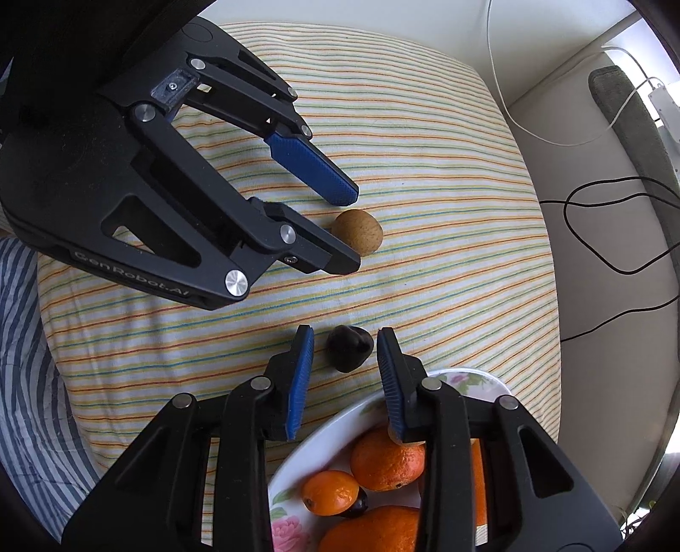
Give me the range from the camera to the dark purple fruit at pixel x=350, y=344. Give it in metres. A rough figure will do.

0.12 m

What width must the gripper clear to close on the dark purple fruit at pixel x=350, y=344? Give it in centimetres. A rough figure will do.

2 cm

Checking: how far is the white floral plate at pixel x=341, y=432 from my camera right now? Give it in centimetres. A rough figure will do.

10 cm

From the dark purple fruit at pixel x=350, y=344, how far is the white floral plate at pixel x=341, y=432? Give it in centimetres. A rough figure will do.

4 cm

